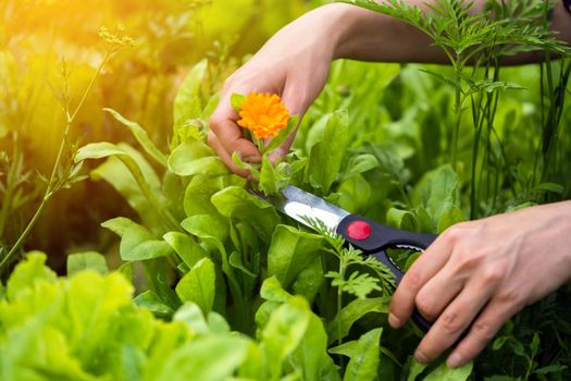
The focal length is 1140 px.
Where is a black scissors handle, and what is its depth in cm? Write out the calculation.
Position in the image: (381, 243)
Endpoints: (352, 214), (431, 326)
Size in the image = sqrt((431 - 352)^2 + (326 - 214)^2) = 137 px
Actual size ≈ 11.5 cm
Depth = focal length * actual size / size in the image = 1140 * 11.5 / 137 = 95.7 cm
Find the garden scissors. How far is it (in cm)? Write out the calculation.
Position in the image: (352, 231)
Endpoints: (252, 192), (431, 324)
Size in the image = sqrt((431 - 252)^2 + (324 - 192)^2) = 222 px
Actual size ≈ 19.0 cm
Depth = focal length * actual size / size in the image = 1140 * 19.0 / 222 = 97.6 cm
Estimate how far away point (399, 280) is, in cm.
95.1
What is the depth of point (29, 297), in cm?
82.3
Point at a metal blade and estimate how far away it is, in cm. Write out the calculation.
Position in the image: (306, 207)
Endpoints: (250, 191), (343, 218)
Size in the image = sqrt((343 - 250)^2 + (218 - 191)^2) = 97 px
Actual size ≈ 8.5 cm
Depth = focal length * actual size / size in the image = 1140 * 8.5 / 97 = 99.9 cm
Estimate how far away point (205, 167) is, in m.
1.014
